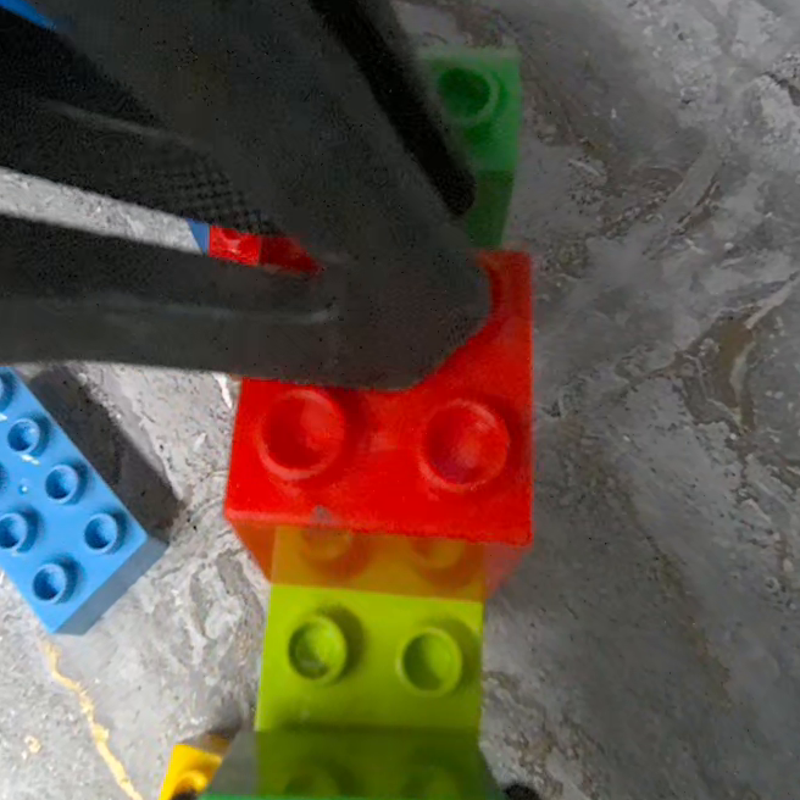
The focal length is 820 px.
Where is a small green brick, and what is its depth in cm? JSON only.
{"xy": [376, 660], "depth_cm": 10.6}
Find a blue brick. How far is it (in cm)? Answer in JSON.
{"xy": [66, 543], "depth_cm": 20.5}
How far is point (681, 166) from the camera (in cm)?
24.6
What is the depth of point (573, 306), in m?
0.235
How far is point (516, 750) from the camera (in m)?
0.202
